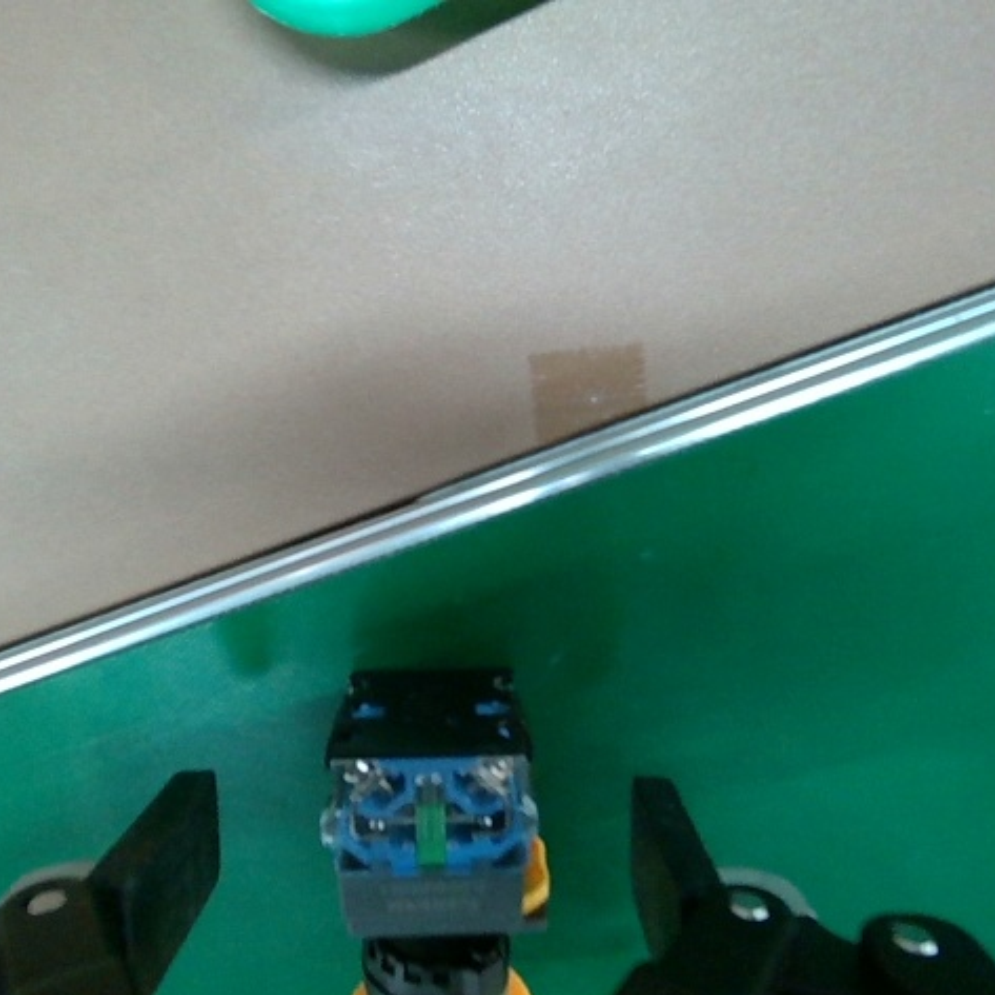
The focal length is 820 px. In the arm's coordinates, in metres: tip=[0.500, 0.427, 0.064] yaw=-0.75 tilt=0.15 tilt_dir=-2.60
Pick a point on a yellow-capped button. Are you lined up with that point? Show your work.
Yellow-capped button: at (432, 827)
Spot straight below the gripper: (431, 804)
Error right in the image ≈ 0.003 m
Error up in the image ≈ 0.015 m (as if seen from straight overhead; perspective puts the point's pixel below the landing spot)
Image right, in the arm's axes = (cos(yaw), sin(yaw)) = (cos(-0.75), sin(-0.75)) = (0.732, -0.682)
Image up, in the arm's axes = (-sin(yaw), cos(yaw)) = (0.682, 0.732)
Move = error right * image right + error up * image up = 0.003 * (0.732, -0.682) + 0.015 * (0.682, 0.732) = (0.012, 0.009) m
New position = tip + move = (0.500, 0.427) + (0.012, 0.009) = (0.512, 0.436) m
Distance to move = sqrt(0.012^2 + 0.009^2) = 0.015 m
Lined up (within 0.02 m)? 0.015 < 0.02, so yes
